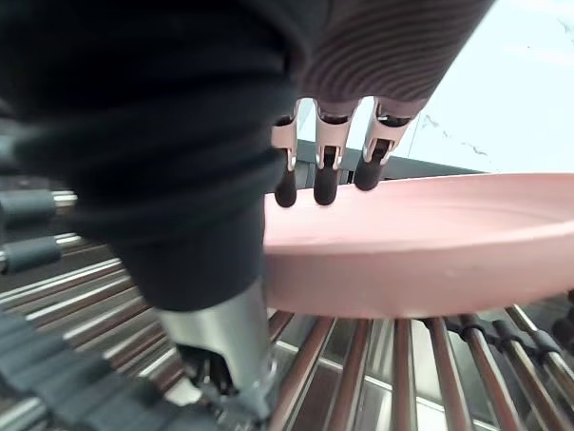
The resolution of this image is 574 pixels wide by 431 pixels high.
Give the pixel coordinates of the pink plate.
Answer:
[442, 232]

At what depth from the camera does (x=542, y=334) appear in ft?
0.396

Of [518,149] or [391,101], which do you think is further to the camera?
[518,149]

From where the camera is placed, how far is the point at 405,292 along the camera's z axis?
74mm

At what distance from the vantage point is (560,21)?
32.6 centimetres

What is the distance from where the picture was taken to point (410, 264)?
7.1 cm

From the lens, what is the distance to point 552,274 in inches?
2.76

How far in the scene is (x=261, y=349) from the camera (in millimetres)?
70

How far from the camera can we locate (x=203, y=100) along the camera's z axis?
4.5cm

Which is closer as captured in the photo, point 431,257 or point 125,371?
point 431,257

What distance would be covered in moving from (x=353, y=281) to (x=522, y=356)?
0.083 meters

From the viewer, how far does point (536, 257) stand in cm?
6.8

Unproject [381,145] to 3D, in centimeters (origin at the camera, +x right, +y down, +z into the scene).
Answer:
(4.0, -3.0, 12.5)

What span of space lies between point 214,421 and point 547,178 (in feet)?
0.626

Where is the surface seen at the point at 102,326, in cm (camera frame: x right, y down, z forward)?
(-12.5, 7.5, 18.9)

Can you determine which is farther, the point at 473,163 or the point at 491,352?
the point at 473,163

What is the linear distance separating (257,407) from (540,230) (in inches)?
3.21
